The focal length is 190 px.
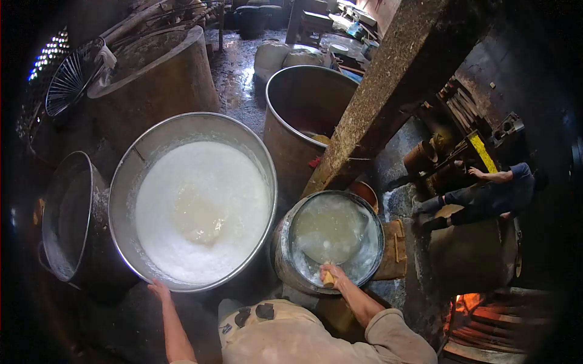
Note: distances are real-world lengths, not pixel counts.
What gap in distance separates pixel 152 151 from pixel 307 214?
827 millimetres

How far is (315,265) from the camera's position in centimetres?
66.6

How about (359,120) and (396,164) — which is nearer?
(359,120)

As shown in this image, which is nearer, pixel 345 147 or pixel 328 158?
pixel 345 147

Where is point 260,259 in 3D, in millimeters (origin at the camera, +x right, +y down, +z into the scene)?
(-243, 485, 1115)

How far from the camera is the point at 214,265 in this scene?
690mm

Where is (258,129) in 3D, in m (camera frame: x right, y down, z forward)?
(-0.380, -0.523, 1.713)

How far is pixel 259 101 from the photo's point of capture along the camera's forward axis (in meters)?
1.876

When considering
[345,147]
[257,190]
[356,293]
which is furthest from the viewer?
[257,190]

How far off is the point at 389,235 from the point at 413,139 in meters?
1.891

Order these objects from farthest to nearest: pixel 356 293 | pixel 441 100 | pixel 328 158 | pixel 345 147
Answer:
pixel 441 100, pixel 328 158, pixel 345 147, pixel 356 293

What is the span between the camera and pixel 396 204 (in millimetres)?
1704

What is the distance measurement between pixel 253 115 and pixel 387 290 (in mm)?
2057

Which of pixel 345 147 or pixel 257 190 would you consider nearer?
pixel 345 147

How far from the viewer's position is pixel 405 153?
1.986m

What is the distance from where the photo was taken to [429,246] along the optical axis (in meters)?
1.423

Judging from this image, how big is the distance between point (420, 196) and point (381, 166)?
0.634m

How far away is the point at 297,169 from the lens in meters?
1.057

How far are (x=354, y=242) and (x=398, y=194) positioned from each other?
1.308 metres

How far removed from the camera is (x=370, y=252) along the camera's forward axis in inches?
27.70

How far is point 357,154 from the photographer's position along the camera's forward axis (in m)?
0.589

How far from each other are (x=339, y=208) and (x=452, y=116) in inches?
85.90

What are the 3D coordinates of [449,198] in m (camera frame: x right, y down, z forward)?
(1.234, 0.121, 1.159)
